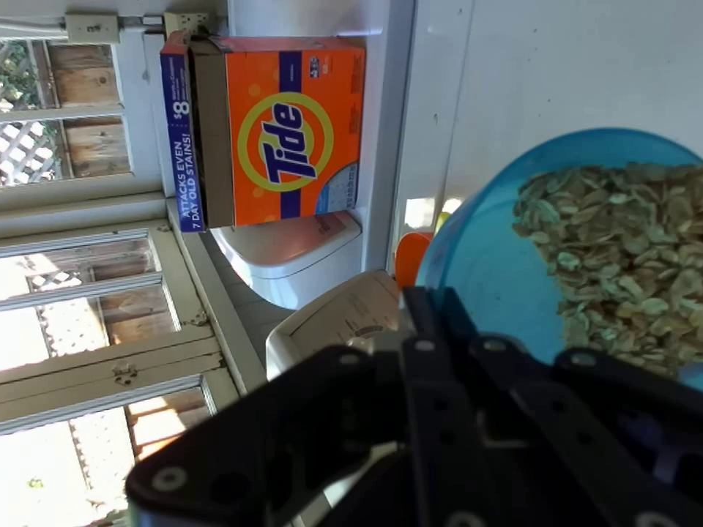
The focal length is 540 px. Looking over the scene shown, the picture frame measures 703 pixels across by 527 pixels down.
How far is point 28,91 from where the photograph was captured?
2463mm

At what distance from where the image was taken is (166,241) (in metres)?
1.37

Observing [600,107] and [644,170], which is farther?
[600,107]

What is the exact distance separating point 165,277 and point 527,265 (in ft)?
3.80

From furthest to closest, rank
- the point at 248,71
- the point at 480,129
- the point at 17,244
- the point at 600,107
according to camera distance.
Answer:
the point at 17,244, the point at 248,71, the point at 480,129, the point at 600,107

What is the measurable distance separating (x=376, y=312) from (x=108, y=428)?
0.68 meters

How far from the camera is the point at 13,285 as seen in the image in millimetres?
1235

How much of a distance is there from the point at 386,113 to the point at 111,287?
2.781 ft

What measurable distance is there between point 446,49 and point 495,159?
0.13m

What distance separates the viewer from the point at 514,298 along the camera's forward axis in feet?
0.63

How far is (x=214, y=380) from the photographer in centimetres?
99.2

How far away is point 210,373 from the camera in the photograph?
3.293ft

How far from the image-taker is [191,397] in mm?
1036

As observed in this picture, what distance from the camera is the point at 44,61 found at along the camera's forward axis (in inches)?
95.62

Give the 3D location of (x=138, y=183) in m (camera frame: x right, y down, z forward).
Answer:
(-0.595, -0.224, 1.479)

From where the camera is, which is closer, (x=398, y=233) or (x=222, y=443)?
(x=222, y=443)

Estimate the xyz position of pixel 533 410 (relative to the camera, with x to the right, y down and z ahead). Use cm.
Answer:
(3.2, 2.6, 9.7)

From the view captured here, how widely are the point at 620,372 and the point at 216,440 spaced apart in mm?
85

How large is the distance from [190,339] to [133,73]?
28.28 inches

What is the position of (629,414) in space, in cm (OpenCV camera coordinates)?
(5.6, 3.1, 11.1)

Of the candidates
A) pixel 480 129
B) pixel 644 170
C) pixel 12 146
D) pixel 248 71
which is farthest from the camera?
pixel 12 146

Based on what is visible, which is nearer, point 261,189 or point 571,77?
point 571,77

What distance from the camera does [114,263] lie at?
4.582ft
